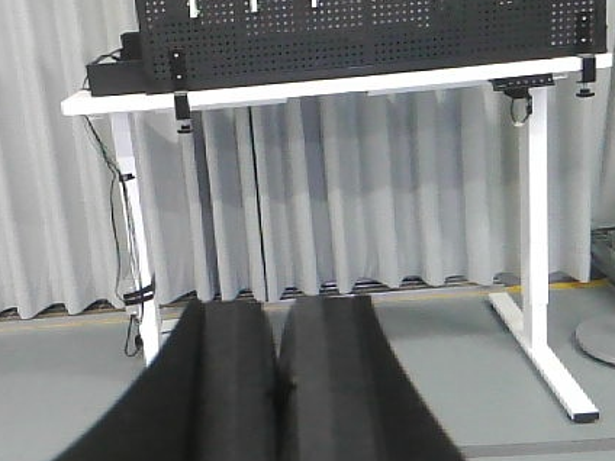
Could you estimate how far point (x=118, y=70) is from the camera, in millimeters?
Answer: Maybe 1517 mm.
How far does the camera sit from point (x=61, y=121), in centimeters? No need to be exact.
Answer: It's 227 cm away.
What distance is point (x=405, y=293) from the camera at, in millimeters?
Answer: Maybe 2451 mm.
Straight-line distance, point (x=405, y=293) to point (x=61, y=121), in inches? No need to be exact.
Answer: Around 50 in, point to point.
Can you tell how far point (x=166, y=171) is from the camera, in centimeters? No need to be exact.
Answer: Point (x=166, y=171) sits about 231 cm away.
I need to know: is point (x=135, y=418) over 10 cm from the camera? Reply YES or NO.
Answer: NO
